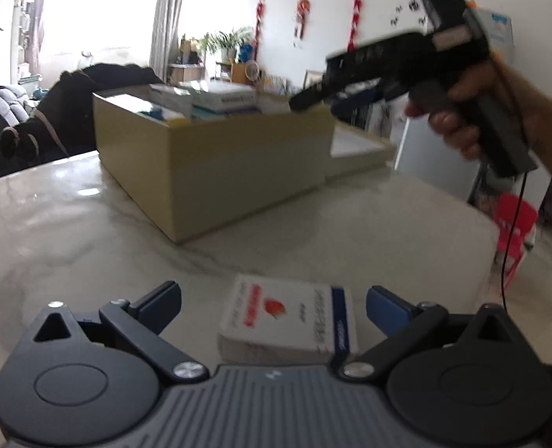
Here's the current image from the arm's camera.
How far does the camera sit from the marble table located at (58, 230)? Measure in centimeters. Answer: Depth: 25.4cm.
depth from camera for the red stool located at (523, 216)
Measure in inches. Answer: Looks like 48.5in.
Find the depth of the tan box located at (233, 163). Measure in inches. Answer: Around 10.6in.
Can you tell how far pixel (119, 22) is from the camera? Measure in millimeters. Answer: The depth is 3186mm.
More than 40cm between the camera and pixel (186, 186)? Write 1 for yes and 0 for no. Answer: 0
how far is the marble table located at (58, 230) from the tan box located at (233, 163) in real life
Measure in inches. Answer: ~8.3in
